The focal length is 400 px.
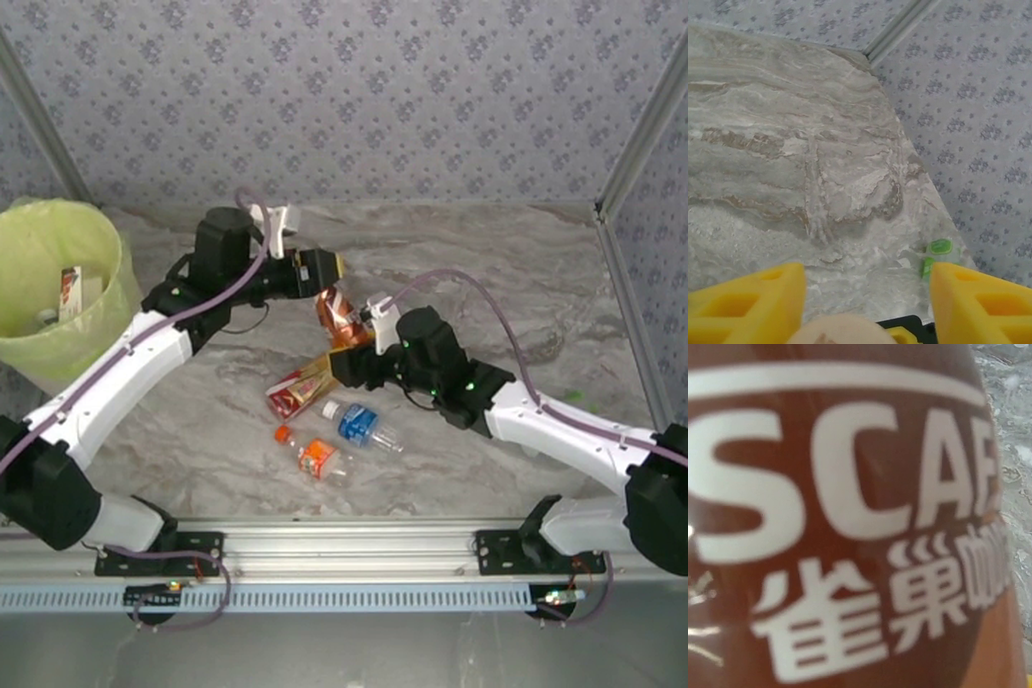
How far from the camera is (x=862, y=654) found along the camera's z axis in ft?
0.169

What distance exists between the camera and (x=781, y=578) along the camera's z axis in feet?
0.163

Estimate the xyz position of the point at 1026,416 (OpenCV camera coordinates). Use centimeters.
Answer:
(16.1, -9.6, 38.4)

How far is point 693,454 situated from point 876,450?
0.024 m

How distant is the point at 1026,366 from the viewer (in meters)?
0.427

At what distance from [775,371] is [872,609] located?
0.111 ft

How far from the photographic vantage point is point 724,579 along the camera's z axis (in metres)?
0.049

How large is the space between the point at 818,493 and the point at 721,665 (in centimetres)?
2.4

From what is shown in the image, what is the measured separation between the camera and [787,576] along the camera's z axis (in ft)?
0.164

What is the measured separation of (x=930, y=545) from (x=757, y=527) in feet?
0.083

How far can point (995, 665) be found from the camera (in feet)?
0.202

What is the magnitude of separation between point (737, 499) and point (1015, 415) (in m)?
0.391

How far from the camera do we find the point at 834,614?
5.1cm

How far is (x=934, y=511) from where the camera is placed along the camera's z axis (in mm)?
60

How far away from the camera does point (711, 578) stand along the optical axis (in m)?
0.049

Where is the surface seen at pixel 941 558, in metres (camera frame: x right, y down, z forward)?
(0.012, 0.007, 0.060)

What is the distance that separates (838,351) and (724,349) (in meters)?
0.015

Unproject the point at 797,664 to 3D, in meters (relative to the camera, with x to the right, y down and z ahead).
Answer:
(-0.008, 0.018, 0.048)
